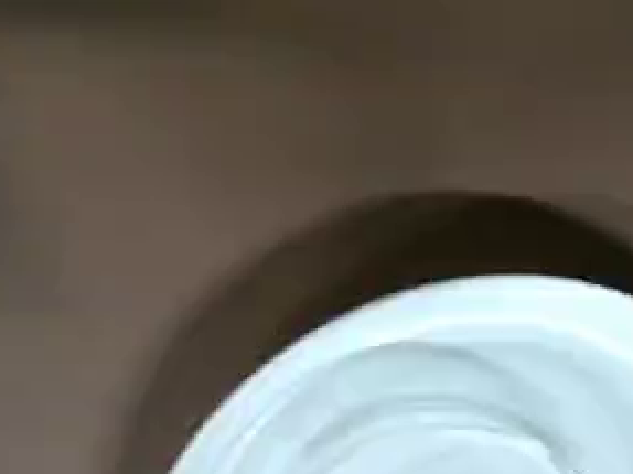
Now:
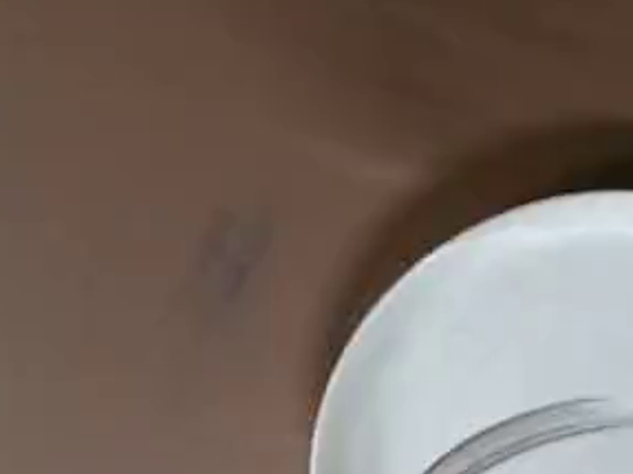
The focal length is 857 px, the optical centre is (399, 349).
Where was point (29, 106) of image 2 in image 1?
out of view
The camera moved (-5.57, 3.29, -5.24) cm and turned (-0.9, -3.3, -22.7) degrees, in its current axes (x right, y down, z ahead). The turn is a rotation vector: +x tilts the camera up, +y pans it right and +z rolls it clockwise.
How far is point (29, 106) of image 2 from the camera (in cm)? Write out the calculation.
Same point in image 1: out of view, so can't triangulate
Estimated depth ≈ 25.3 cm
